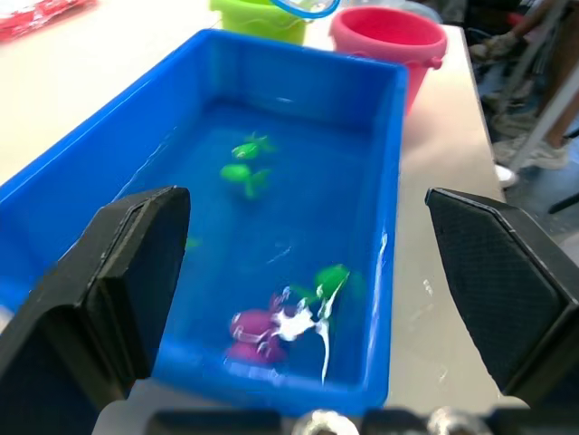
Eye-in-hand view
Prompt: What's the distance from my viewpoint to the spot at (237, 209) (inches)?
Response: 10

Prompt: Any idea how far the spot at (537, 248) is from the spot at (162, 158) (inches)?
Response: 11

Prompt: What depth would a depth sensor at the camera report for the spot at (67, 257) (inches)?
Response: 2

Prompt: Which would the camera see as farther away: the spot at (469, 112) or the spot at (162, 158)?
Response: spot at (469, 112)

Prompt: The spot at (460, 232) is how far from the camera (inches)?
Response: 3

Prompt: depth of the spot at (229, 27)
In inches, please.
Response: 14

